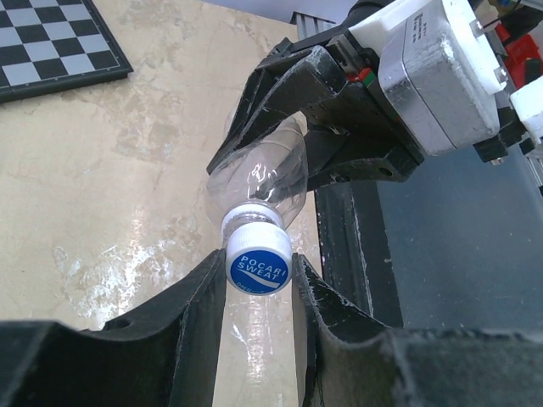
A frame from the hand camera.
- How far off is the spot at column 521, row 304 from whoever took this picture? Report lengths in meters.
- 0.531 m
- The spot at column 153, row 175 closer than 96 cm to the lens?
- Yes
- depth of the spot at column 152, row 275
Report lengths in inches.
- 15.7 in
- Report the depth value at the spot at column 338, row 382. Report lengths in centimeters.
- 5.6 cm
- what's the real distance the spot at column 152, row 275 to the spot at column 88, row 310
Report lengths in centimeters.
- 7.5 cm
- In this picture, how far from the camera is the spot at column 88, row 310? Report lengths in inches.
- 14.3 in
